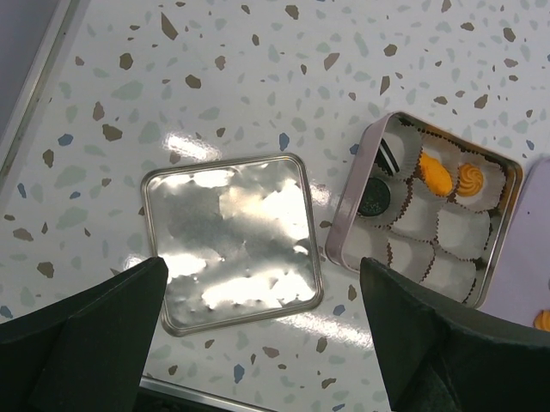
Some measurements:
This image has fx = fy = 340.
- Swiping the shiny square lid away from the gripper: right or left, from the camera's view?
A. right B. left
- B.
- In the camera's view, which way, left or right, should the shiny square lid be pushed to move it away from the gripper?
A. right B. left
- B.
